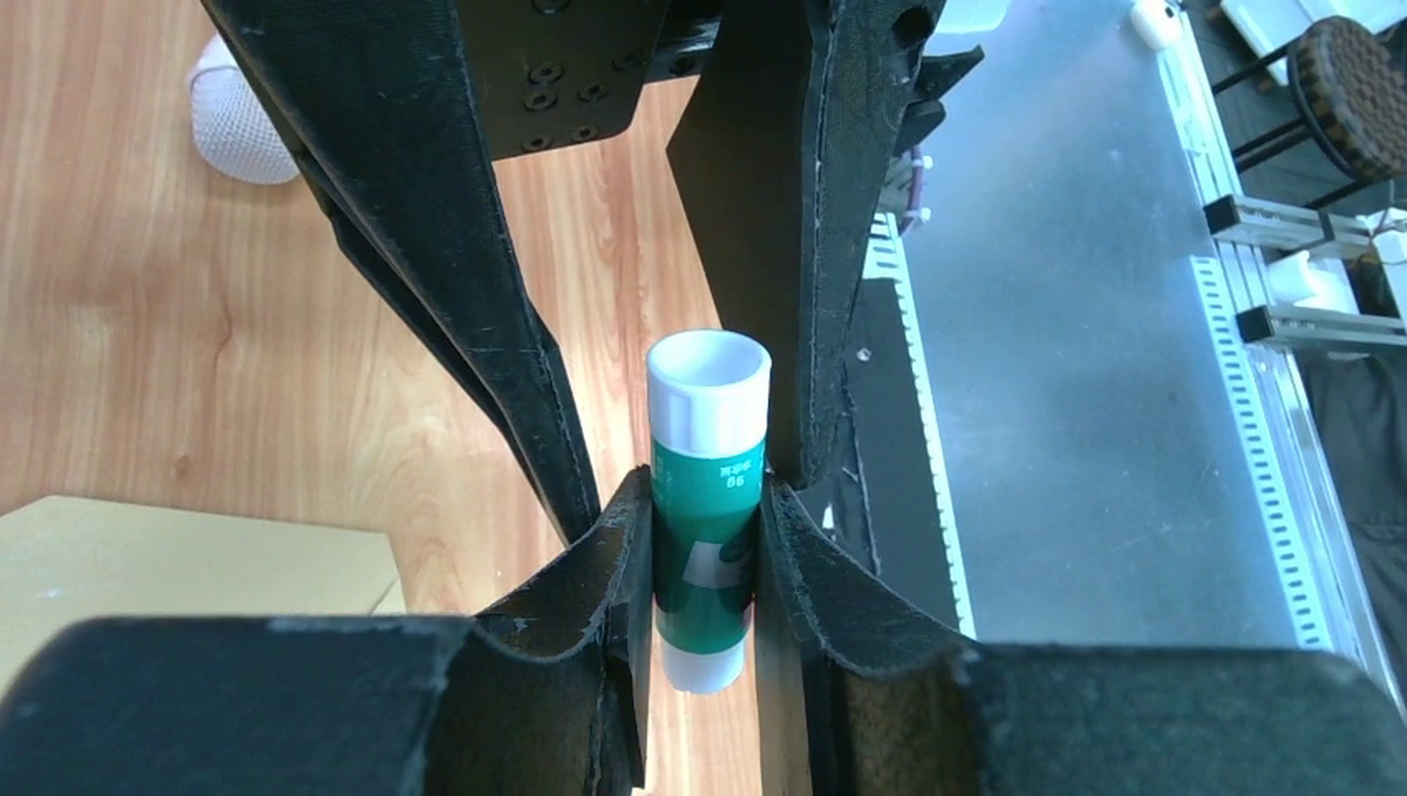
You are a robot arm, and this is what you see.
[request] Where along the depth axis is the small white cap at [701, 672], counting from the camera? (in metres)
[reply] roughly 0.140 m
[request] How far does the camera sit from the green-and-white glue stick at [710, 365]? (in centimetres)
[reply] roughly 11.0 cm
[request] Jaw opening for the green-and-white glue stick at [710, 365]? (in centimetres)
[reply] roughly 1.7 cm
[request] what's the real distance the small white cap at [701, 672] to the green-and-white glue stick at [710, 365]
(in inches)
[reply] roughly 2.6 in
